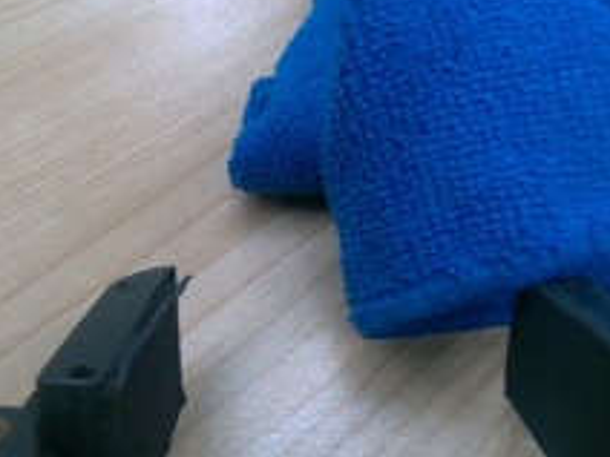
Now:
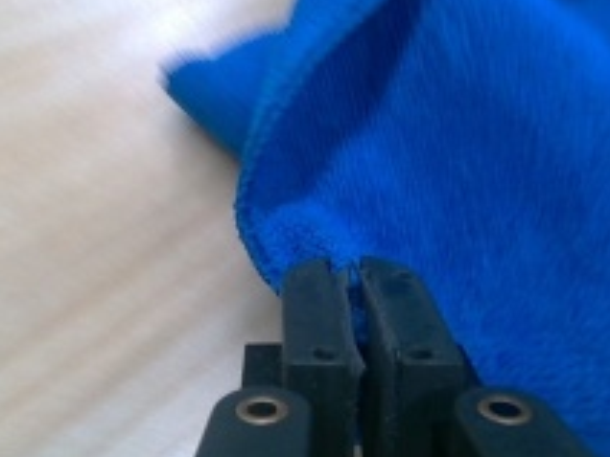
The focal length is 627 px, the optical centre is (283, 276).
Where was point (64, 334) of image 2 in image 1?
[108, 247]
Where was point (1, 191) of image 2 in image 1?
[40, 106]
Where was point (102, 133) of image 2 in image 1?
[142, 49]
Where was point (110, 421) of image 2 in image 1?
hidden
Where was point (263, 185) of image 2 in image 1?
moved
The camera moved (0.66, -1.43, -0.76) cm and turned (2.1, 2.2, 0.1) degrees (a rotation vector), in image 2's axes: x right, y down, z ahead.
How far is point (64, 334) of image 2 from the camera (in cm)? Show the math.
In image 1: (108, 247)
Lens distortion: small
Without the rotation = (108, 247) rotated by (-2.1, -2.2, -0.1) degrees = (82, 270)
Parallax in y = 270 - 334 = -64 px
Pixels from centre = 270 - 276 = -6 px
Depth = (focal length * move down - pixels from centre * move ahead) / parallax = (627 * (-1.43) - (-6) * (-0.76)) / (-64) = (-896.61 - 4.56) / (-64) = -901.17 / (-64) = 14.1 cm
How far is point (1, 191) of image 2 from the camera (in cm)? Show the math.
In image 1: (40, 106)
Lens distortion: small
Without the rotation = (40, 106) rotated by (-2.1, -2.2, -0.1) degrees = (14, 128)
Parallax in y = 128 - 191 = -63 px
Pixels from centre = 128 - 276 = -148 px
Depth = (focal length * move down - pixels from centre * move ahead) / parallax = (627 * (-1.43) - (-148) * (-0.76)) / (-63) = (-896.61 - 112.48) / (-63) = -1009.09 / (-63) = 16.0 cm
